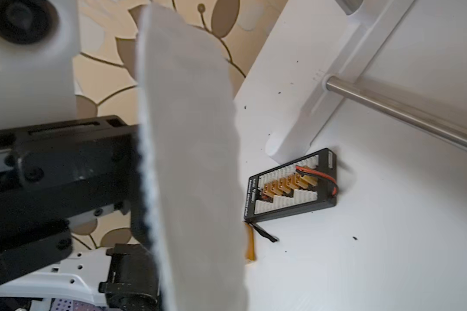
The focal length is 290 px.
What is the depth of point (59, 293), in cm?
40.4
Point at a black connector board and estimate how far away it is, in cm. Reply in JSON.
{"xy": [290, 189], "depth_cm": 37.8}
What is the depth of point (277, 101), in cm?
49.8
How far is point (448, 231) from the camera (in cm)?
24.1
